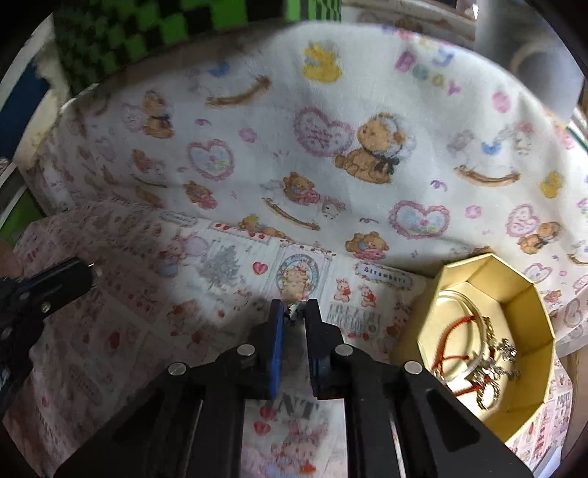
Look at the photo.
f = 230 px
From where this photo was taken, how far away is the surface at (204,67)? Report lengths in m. 0.078 meters
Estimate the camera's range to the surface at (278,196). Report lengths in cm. 14.1 centimeters
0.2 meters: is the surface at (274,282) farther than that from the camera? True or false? False
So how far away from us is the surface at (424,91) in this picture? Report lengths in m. 0.063 meters
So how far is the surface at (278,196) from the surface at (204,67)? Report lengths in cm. 9.1 centimeters
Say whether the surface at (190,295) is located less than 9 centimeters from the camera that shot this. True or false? False
